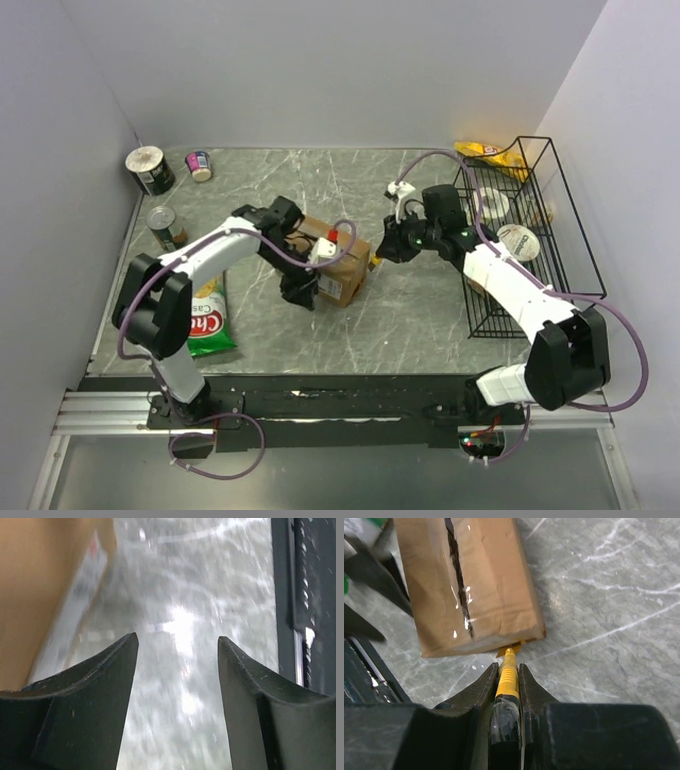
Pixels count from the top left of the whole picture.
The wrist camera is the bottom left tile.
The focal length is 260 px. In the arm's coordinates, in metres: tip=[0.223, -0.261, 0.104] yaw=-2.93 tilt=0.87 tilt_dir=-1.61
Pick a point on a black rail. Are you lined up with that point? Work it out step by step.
Black rail: pixel (315, 550)
Where the gripper would land if lowered vertically: (153, 625)
Error right in the image ≈ 0.181 m
Error up in the image ≈ 0.080 m
Image right, in the arm's axes = (cos(yaw), sin(yaw)) = (cos(-2.93), sin(-2.93)) = (-0.978, -0.210)
Image up, in the arm's axes = (-sin(yaw), cos(yaw)) = (0.210, -0.978)
Move = error right × image right + error up × image up = 0.181 × (-0.978, -0.210) + 0.080 × (0.210, -0.978) = (-0.160, -0.116) m
Goal = tip + move = (0.223, -0.261) + (-0.160, -0.116) = (0.063, -0.377) m
Distance to move = √((-0.160)² + (-0.116)²) = 0.198 m
Lined up (within 0.02 m)? 0.198 ≥ 0.02, so no
